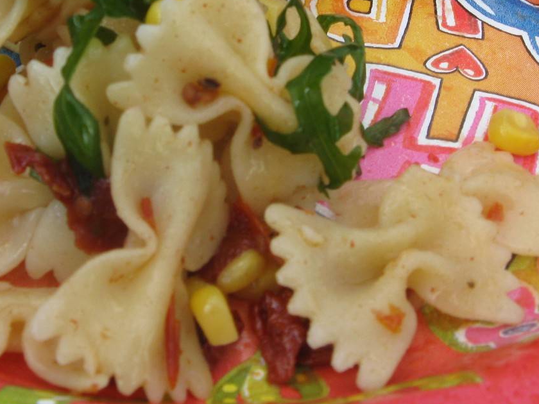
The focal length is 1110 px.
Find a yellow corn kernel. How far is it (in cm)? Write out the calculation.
Location: (212, 312)
Edges: (192, 278), (228, 343)
Size in the image = sqrt((228 - 192)**2 + (343 - 278)**2) = 74 px
True size ~ 1.2 cm
Distance from the camera = focal length * true size / size in the image = 1110 * 1.2 / 74 = 18.0 cm
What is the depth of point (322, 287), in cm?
18.1
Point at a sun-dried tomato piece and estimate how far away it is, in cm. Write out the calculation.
Location: (79, 206)
Edges: (8, 141), (123, 245)
Size in the image = sqrt((123 - 8)**2 + (245 - 141)**2) = 155 px
True size ~ 2.6 cm
Distance from the camera = focal length * true size / size in the image = 1110 * 2.6 / 155 = 18.6 cm
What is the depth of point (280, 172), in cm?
19.5
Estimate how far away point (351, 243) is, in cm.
18.7
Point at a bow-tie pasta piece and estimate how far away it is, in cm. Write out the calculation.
Location: (135, 276)
Edges: (100, 388), (182, 127)
Size in the image = sqrt((182 - 100)**2 + (388 - 127)**2) = 274 px
True size ~ 4.4 cm
Distance from the camera = focal length * true size / size in the image = 1110 * 4.4 / 274 = 17.8 cm
